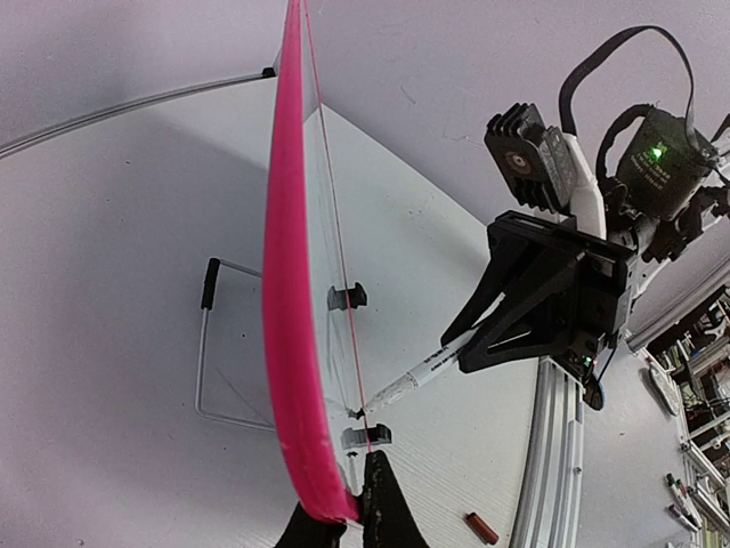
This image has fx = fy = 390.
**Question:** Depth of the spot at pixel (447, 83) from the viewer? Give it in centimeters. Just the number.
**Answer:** 68.5

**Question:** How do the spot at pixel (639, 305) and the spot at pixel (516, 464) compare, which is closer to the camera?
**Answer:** spot at pixel (516, 464)

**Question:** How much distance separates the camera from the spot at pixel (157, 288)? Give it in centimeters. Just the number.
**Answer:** 33.1

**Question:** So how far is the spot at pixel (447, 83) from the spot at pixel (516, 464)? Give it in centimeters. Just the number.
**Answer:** 65.7

